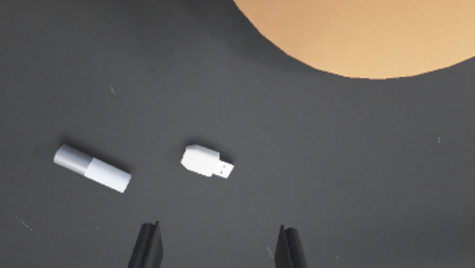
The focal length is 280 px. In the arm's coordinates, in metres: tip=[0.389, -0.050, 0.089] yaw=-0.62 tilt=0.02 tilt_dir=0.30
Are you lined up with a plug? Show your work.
Plug: pixel (206, 162)
Where the gripper would land: (220, 125)
Gap right in the picture ~ -0.009 m
Gap up in the picture ~ -0.022 m
Picture right, in the arm's axes = (cos(yaw), sin(yaw)) = (cos(-0.62), sin(-0.62)) = (0.814, -0.581)
Picture up, in the arm's axes = (-sin(yaw), cos(yaw)) = (0.581, 0.814)
Move = gap right * picture right + gap up * picture up = -0.009 * (0.814, -0.581) + (-0.022) * (0.581, 0.814) = (-0.020, -0.013) m
Goal = tip + move = (0.389, -0.050) + (-0.020, -0.013) = (0.369, -0.063) m
Length of the move = sqrt((-0.020)**2 + (-0.013)**2) = 0.024 m
Lined up (within 0.02 m)? 0.024 >= 0.02, so no
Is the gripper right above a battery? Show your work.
Battery: pixel (92, 167)
Where the gripper would land: (220, 125)
Gap right in the picture ~ -0.087 m
Gap up in the picture ~ -0.028 m
Picture right, in the arm's axes = (cos(yaw), sin(yaw)) = (cos(-0.62), sin(-0.62)) = (0.814, -0.581)
Picture up, in the arm's axes = (-sin(yaw), cos(yaw)) = (0.581, 0.814)
Move = gap right * picture right + gap up * picture up = -0.087 * (0.814, -0.581) + (-0.028) * (0.581, 0.814) = (-0.087, 0.028) m
Goal = tip + move = (0.389, -0.050) + (-0.087, 0.028) = (0.302, -0.022) m
Length of the move = sqrt((-0.087)**2 + 0.028**2) = 0.091 m
Lined up (within 0.02 m)? 0.091 >= 0.02, so no
